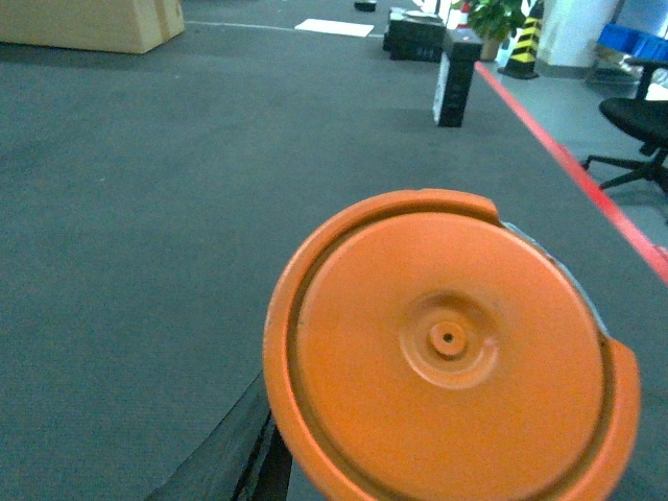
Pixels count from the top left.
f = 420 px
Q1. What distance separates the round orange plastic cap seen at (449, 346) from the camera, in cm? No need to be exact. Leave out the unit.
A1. 7

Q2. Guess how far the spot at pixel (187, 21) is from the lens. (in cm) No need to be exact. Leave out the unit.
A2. 122

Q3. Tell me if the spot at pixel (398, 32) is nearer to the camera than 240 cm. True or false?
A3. True.

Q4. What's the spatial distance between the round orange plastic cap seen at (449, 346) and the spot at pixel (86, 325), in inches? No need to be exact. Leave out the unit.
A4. 14

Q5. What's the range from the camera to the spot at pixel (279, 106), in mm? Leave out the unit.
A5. 742

